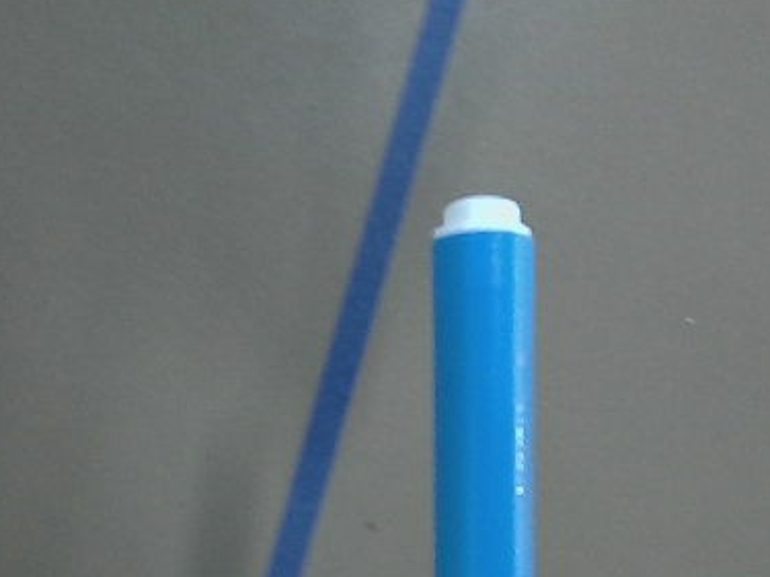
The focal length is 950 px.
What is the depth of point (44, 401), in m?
0.254
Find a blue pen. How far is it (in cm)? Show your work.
Location: (485, 243)
Edges: (437, 543), (533, 542)
Apparent size = sqrt((533 - 437)**2 + (543 - 542)**2) = 96 px
True size ~ 1.4 cm
Depth = focal length * true size / apparent size = 950 * 1.4 / 96 = 13.9 cm
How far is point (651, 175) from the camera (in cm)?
28.4
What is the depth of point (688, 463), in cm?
29.3
